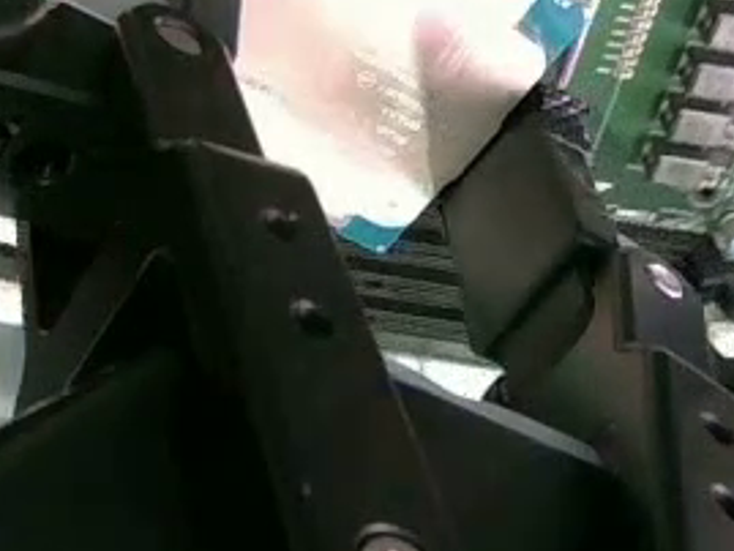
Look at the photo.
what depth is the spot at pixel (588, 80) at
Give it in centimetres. Looks like 20.7 centimetres.
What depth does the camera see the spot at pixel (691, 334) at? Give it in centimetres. I'd say 11.6 centimetres.
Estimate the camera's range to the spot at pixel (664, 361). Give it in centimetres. Approximately 10.4 centimetres.
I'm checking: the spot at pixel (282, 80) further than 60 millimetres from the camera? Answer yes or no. Yes
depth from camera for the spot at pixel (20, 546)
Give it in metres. I'd say 0.062 metres.
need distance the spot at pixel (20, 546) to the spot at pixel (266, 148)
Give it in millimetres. Best guess: 97 millimetres.
